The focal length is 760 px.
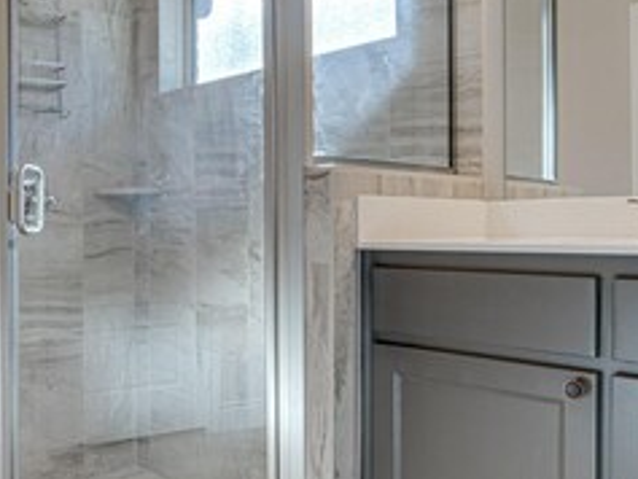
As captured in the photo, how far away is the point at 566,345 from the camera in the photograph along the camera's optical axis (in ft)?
4.57

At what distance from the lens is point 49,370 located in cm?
210

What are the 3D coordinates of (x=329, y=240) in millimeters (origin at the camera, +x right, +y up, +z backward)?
(10, -4, -1614)

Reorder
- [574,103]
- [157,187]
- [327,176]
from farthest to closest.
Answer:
[157,187], [574,103], [327,176]

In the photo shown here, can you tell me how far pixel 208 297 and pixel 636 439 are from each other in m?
1.22

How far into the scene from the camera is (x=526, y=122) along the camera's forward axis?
6.73 ft

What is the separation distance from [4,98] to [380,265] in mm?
988

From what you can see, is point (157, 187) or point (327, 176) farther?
point (157, 187)

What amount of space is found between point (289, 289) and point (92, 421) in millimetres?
1061

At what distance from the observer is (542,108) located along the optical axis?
2002 mm

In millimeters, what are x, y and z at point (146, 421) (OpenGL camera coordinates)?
(-581, -603, -2443)

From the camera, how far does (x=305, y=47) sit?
1728 mm

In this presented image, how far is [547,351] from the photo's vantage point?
1415mm

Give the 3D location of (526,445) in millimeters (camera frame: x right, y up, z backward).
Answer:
(358, -372, -1441)

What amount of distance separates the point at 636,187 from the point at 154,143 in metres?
1.32

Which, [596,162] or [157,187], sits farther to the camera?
[157,187]

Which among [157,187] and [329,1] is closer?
[329,1]

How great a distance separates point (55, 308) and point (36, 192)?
41 centimetres

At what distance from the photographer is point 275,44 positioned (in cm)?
173

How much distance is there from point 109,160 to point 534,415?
4.76ft

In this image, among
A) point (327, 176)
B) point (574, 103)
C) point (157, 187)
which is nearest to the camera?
point (327, 176)

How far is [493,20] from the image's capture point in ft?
6.84

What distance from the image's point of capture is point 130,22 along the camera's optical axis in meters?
2.44
